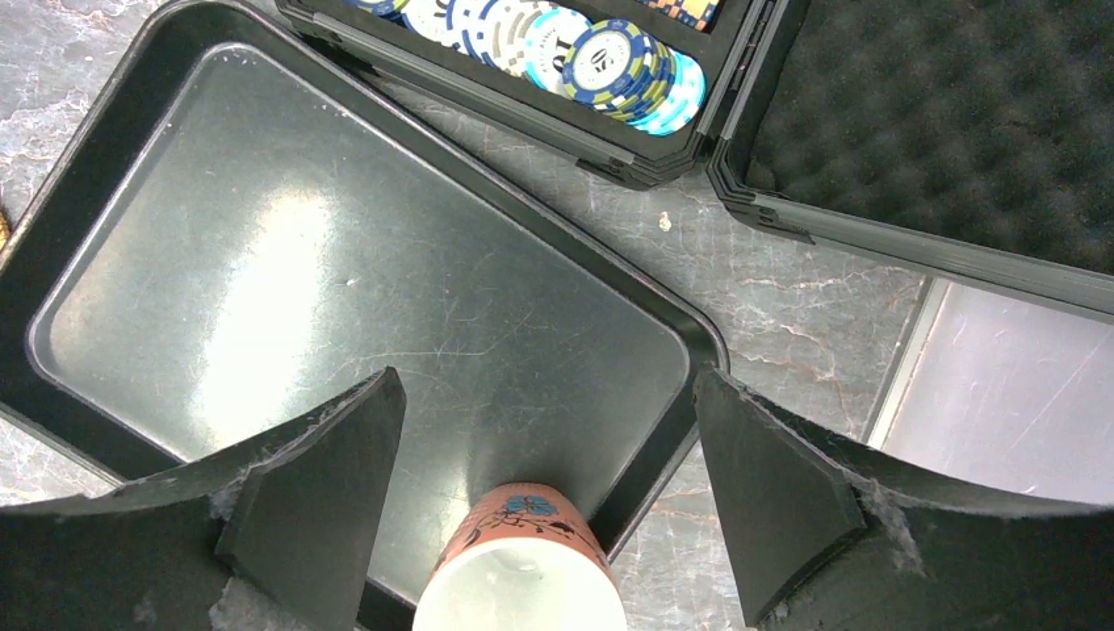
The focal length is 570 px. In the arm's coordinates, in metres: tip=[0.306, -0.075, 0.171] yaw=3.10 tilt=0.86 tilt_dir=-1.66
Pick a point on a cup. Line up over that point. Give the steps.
Cup: at (523, 577)
Spot straight below the gripper: (537, 339)
Error right in the image ≈ -0.007 m
Error up in the image ≈ -0.093 m
Image right, in the arm's axes = (cos(yaw), sin(yaw)) = (cos(3.10), sin(3.10)) = (-0.999, 0.042)
Image up, in the arm's axes = (-sin(yaw), cos(yaw)) = (-0.042, -0.999)
Move = error right · image right + error up · image up = -0.007 · (-0.999, 0.042) + (-0.093) · (-0.042, -0.999) = (0.011, 0.093) m
New position = tip + move = (0.306, -0.075) + (0.011, 0.093) = (0.317, 0.018) m
Distance to move = √(0.011² + 0.093²) = 0.094 m
Lined up already (within 0.02 m)? 0.094 ≥ 0.02, so no
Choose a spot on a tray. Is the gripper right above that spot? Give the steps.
Tray: at (268, 246)
Spot straight below the gripper: (537, 339)
Error right in the image ≈ -0.144 m
Error up in the image ≈ 0.051 m
Image right, in the arm's axes = (cos(yaw), sin(yaw)) = (cos(3.10), sin(3.10)) = (-0.999, 0.042)
Image up, in the arm's axes = (-sin(yaw), cos(yaw)) = (-0.042, -0.999)
Move = error right · image right + error up · image up = -0.144 · (-0.999, 0.042) + 0.051 · (-0.042, -0.999) = (0.142, -0.057) m
New position = tip + move = (0.306, -0.075) + (0.142, -0.057) = (0.448, -0.132) m
Distance to move = √(0.142² + (-0.057)²) = 0.153 m
Lined up (within 0.02 m)? 0.153 ≥ 0.02, so no
